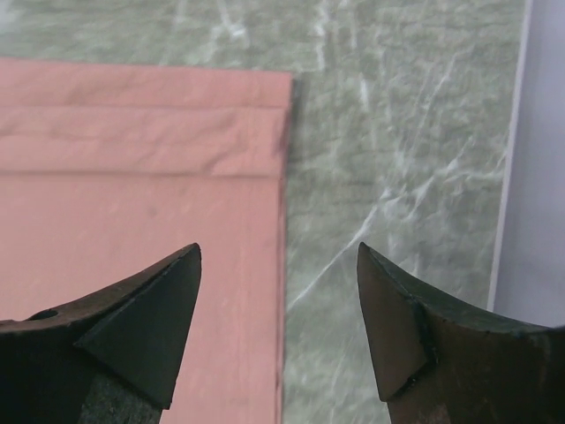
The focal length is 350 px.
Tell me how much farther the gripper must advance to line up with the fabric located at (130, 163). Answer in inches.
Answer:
around 3.6 inches
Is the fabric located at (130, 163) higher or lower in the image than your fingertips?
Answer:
higher
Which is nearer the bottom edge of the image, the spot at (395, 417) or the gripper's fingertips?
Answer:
the spot at (395, 417)
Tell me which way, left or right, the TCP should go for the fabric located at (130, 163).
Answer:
left
